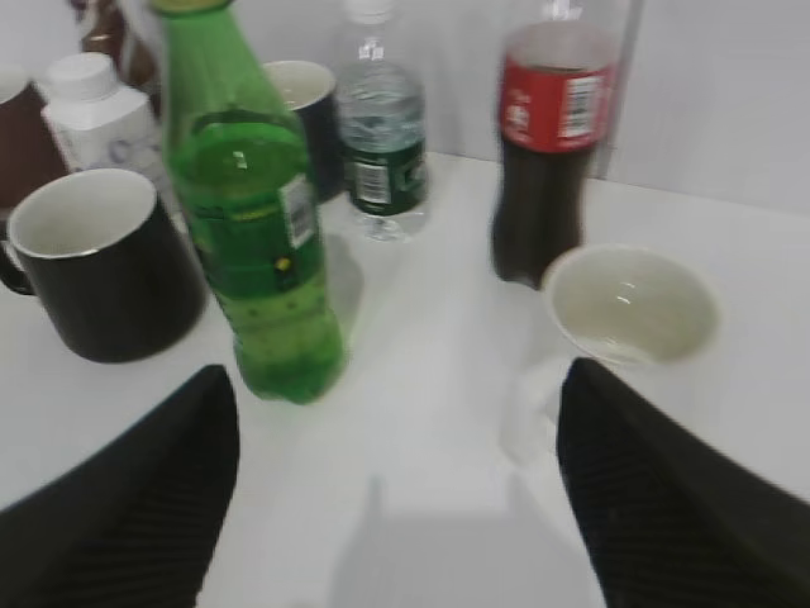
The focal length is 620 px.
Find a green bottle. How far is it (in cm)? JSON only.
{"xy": [234, 148], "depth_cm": 23.7}
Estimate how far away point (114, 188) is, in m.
0.374
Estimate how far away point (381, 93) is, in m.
0.378
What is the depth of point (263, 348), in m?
0.309
